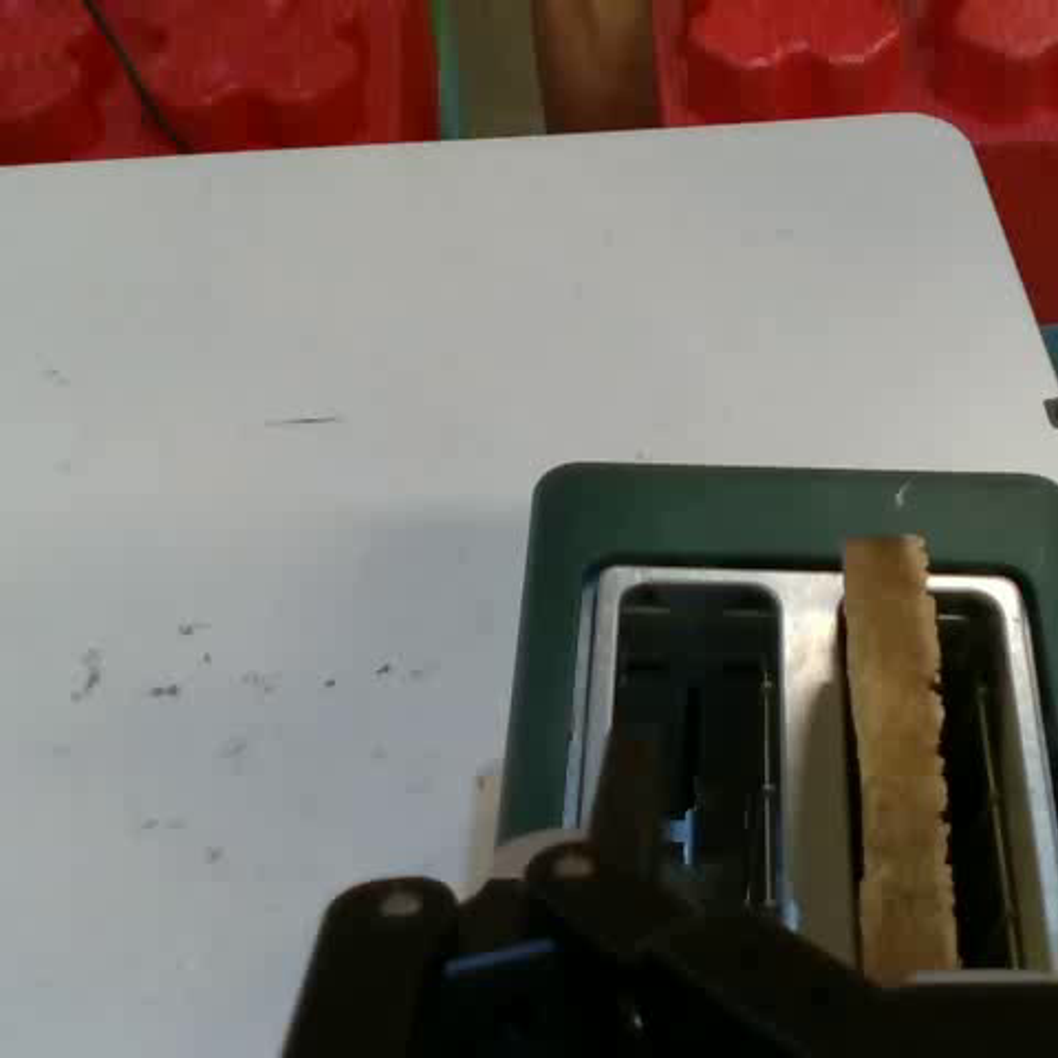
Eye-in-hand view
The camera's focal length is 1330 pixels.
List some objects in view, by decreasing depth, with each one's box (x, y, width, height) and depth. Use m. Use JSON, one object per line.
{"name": "red toy block", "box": [0, 0, 439, 163], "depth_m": 0.743}
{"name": "bread slice", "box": [844, 536, 115, 449], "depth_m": 0.206}

